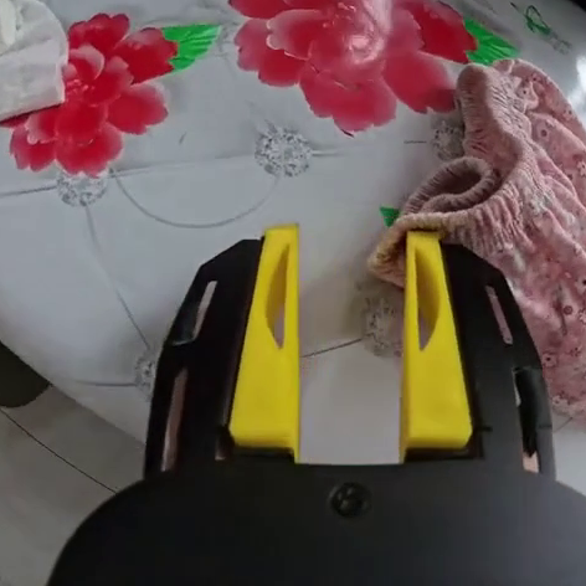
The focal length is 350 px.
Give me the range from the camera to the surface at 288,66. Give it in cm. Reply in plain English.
Along the camera's viewing axis, the surface at 288,66 is 22.3cm out.

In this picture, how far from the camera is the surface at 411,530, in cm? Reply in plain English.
Along the camera's viewing axis, the surface at 411,530 is 4.7cm out.

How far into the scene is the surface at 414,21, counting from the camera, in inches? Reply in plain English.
In camera coordinates, the surface at 414,21 has a depth of 9.4in.

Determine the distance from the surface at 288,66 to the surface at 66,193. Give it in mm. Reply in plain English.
The distance separating the surface at 288,66 and the surface at 66,193 is roughly 180mm.

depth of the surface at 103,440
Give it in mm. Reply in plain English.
The estimated depth of the surface at 103,440 from the camera is 198mm.

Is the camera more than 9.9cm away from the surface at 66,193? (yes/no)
Yes

